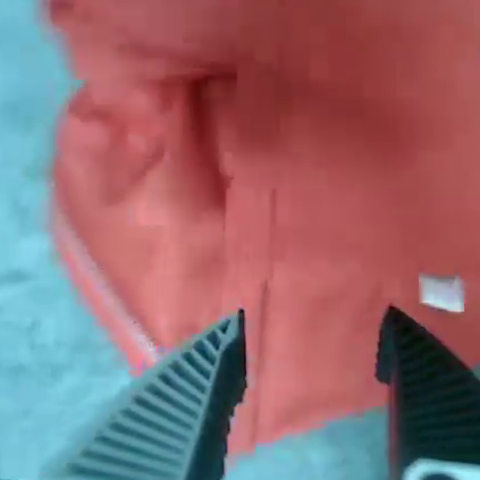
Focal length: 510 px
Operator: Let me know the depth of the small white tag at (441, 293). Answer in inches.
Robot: Looks like 7in.
